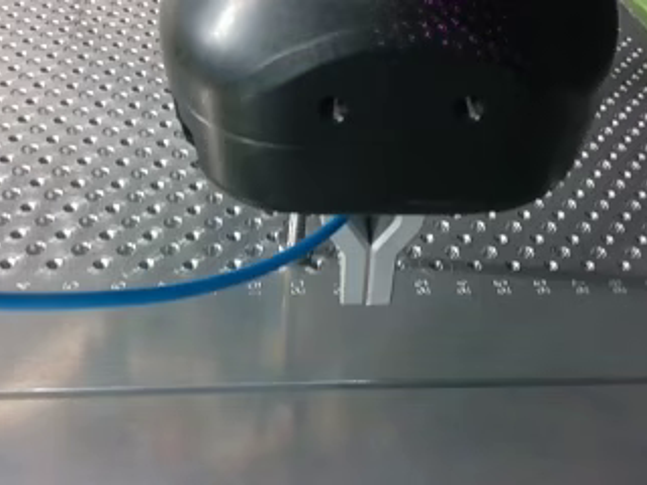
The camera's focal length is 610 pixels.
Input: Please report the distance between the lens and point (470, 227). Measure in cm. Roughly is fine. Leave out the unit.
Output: 33
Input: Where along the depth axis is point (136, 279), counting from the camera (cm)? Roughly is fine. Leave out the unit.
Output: 28
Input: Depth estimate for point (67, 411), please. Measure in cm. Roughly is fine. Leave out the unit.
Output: 22
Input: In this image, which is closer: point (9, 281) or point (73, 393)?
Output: point (73, 393)
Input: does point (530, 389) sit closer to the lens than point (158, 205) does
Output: Yep.
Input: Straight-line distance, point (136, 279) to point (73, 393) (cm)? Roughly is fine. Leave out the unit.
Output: 6
